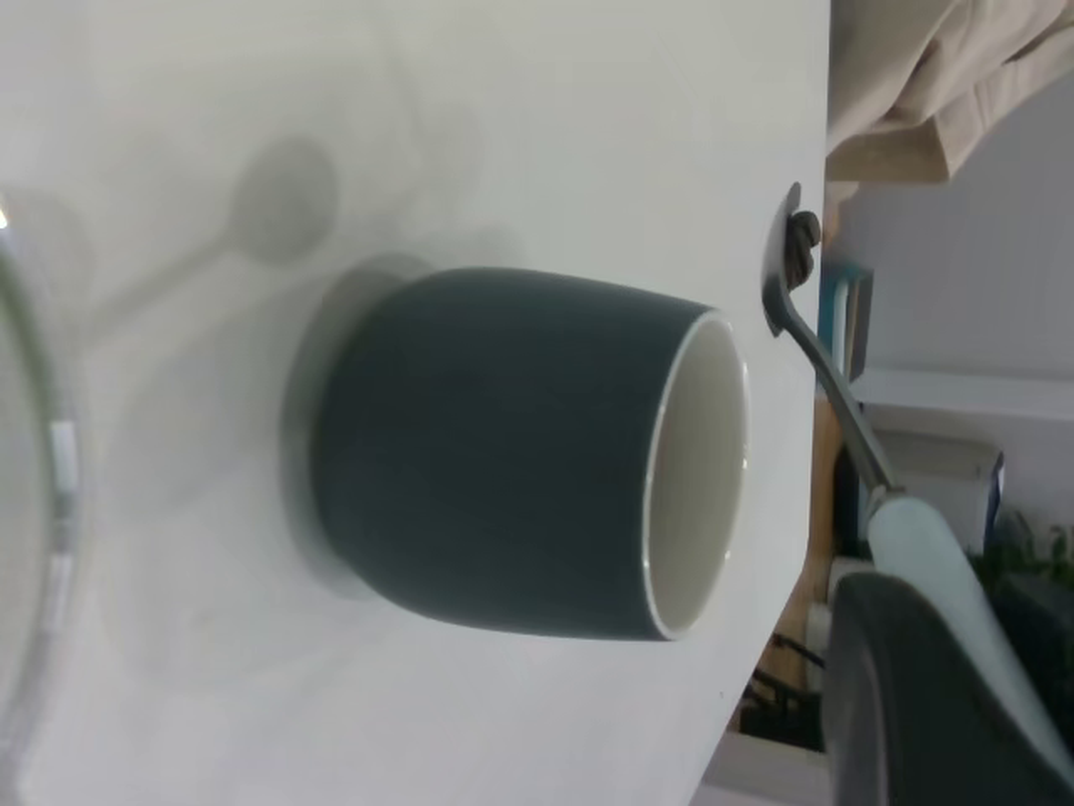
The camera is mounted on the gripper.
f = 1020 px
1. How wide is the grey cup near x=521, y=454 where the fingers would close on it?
Close to 4.7 in.
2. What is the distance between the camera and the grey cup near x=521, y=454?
It's roughly 9.1 in from the lens.
